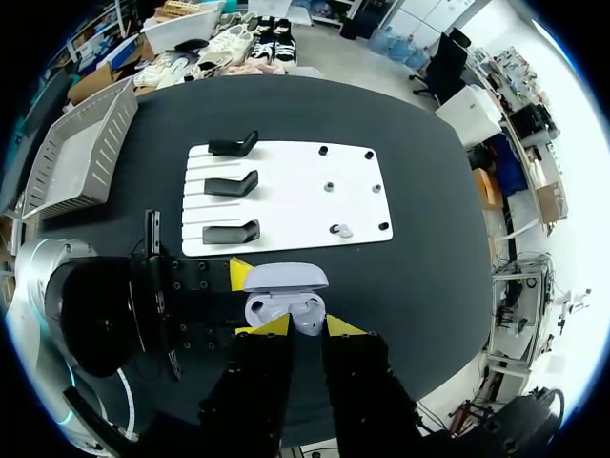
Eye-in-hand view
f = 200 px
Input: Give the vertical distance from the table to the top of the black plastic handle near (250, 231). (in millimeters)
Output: 45
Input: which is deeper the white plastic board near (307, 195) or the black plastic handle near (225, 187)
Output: white plastic board
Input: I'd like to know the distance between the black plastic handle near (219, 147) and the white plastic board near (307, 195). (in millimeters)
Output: 136
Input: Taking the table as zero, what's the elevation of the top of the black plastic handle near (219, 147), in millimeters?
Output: 45
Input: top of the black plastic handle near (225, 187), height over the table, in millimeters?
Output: 46
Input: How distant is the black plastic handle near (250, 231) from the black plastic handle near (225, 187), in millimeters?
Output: 64
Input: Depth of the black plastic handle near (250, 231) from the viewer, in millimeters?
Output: 214
